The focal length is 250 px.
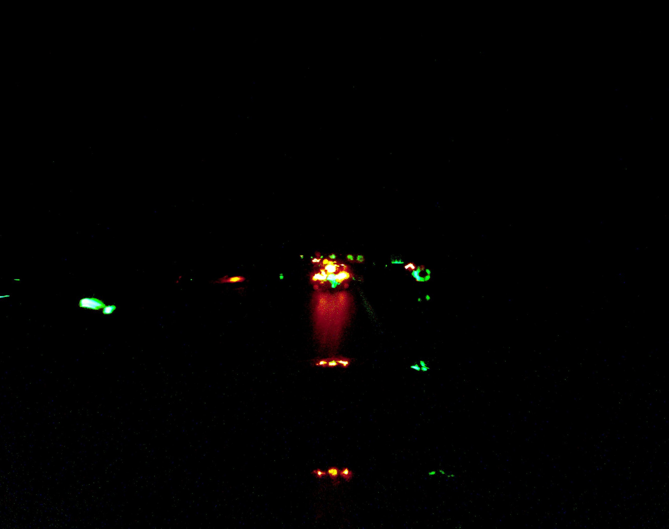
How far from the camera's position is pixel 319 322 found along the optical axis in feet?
22.3

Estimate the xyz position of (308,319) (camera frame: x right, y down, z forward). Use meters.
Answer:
(-0.85, 1.57, 7.04)

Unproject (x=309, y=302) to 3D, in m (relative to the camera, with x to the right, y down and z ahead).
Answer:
(-1.26, 1.61, 10.41)

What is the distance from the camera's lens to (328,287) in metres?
14.4

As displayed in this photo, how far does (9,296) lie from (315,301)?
8.23 metres

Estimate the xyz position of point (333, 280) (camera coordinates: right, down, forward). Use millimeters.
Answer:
(-348, 998, 14498)

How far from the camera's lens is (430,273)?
18222mm

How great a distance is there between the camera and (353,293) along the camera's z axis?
13.1 meters

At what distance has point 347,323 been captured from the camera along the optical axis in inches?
269

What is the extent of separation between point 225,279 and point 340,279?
22.8 feet

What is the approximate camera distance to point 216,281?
27.5 ft

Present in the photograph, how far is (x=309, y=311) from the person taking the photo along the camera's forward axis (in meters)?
8.39

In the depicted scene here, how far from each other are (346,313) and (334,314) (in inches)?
15.3

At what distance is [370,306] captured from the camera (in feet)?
29.0

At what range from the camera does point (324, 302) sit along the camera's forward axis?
10432 millimetres
